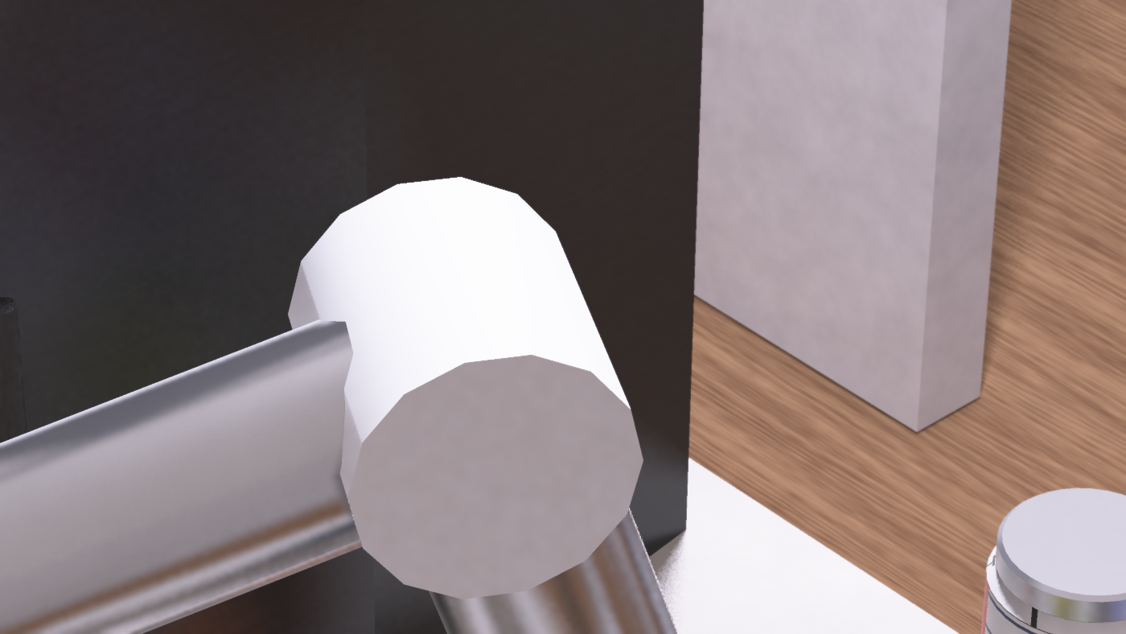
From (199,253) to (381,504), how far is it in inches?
10.54

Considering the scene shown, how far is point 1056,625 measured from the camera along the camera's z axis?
1.882 m

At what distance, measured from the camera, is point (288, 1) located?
1.728m

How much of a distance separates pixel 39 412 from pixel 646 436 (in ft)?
1.386

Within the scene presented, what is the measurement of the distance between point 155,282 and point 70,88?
111mm

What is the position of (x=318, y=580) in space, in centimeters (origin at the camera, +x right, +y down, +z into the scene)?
(-10.6, 11.4, 189.9)

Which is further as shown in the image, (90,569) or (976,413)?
(976,413)

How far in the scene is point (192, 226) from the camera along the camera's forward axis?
1746 millimetres

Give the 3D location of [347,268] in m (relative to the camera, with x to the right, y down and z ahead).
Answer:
(-0.077, -0.017, 1.562)

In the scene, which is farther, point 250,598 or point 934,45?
point 934,45

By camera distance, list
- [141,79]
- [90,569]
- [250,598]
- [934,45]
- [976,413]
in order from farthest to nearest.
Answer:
1. [976,413]
2. [934,45]
3. [250,598]
4. [141,79]
5. [90,569]

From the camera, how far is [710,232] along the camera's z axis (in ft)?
12.795

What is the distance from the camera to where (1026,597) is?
6.187 ft

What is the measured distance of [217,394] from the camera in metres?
1.530

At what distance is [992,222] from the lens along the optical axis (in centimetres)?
372.6

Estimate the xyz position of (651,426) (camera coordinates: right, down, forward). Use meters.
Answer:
(0.042, 0.051, 2.075)

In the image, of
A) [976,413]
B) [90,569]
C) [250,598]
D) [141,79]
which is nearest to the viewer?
[90,569]

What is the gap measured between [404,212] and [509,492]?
0.113 m

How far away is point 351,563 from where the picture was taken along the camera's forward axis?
1.910 m

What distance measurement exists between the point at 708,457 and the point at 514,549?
2.223m

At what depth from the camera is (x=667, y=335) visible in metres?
2.054

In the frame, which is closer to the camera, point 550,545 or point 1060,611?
point 550,545

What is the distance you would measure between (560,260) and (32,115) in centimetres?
21.9
